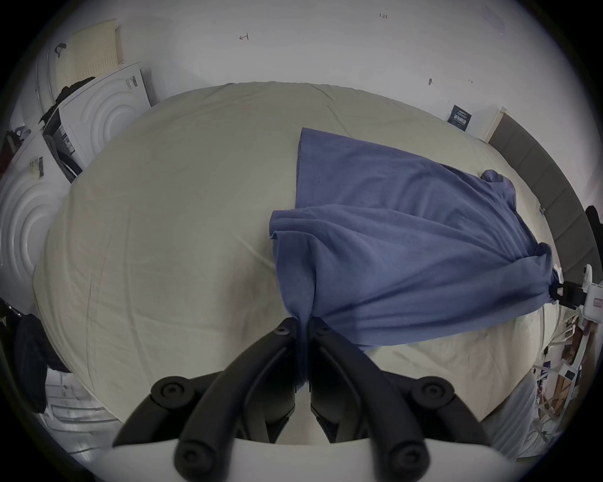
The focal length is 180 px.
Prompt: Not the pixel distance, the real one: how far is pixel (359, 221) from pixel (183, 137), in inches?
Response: About 15.6 inches.

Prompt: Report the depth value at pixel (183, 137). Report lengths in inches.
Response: Around 11.5 inches.

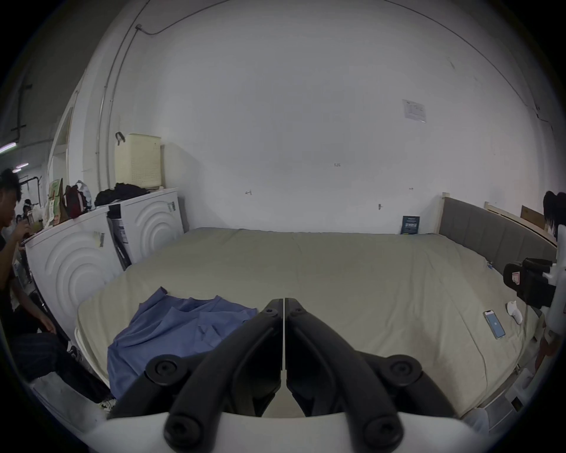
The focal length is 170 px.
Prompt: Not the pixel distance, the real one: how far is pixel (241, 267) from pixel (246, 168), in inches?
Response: About 30.5 inches.

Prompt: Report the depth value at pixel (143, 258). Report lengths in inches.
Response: Around 32.8 inches.

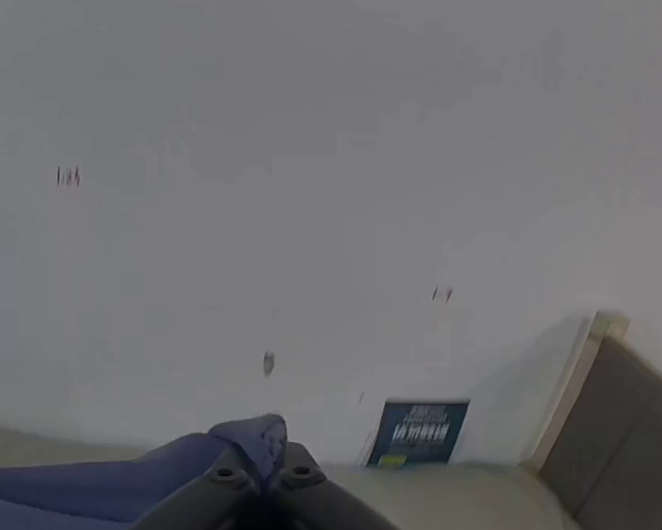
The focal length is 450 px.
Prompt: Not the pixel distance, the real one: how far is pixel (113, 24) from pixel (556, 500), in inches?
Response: About 42.6 inches.

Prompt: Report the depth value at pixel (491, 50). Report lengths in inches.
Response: Around 24.8 inches.

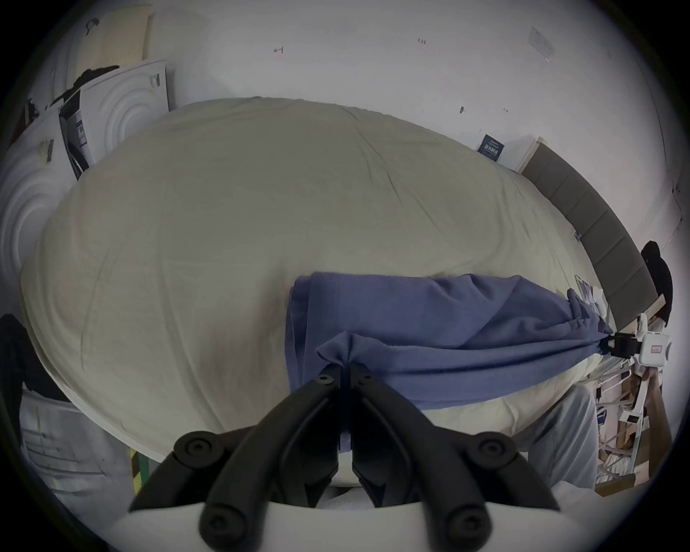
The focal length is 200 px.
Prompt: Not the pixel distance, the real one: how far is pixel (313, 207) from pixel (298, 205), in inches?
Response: About 0.7 inches.

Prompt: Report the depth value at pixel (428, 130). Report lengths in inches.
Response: Around 29.3 inches.

